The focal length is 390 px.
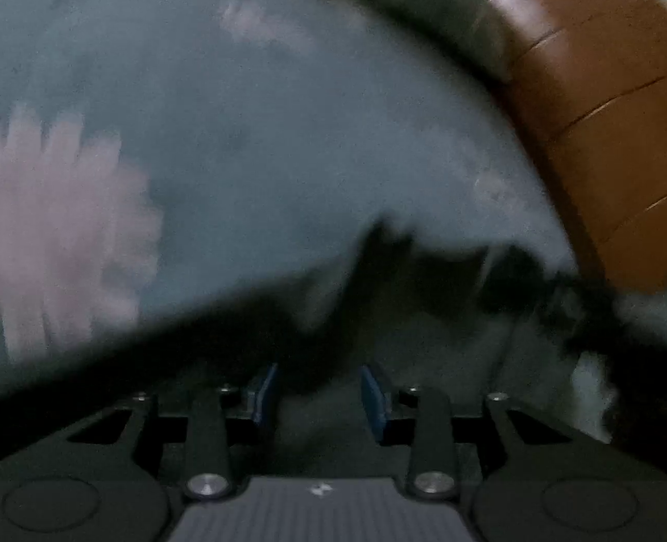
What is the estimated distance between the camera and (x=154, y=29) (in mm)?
236

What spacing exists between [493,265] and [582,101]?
2.265ft

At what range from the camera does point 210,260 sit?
18.6cm

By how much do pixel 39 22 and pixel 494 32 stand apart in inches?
38.26

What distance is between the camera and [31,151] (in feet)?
0.465

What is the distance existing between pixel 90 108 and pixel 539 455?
24.9 centimetres

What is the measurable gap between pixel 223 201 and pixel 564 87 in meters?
0.926

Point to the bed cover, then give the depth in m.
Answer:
[274, 138], 0.260 m

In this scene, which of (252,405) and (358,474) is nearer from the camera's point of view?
(252,405)

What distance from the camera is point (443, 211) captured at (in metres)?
0.372

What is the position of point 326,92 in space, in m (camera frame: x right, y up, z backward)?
(-0.006, 0.170, -0.338)

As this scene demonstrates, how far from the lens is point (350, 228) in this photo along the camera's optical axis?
26.5 centimetres

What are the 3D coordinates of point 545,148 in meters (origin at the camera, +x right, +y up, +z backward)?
(0.502, 0.289, -0.777)

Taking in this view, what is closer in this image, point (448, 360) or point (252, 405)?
point (252, 405)

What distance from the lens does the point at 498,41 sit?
794 millimetres

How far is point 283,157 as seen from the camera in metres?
0.257

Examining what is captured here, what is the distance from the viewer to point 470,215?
1.362 feet

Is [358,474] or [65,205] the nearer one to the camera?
[65,205]
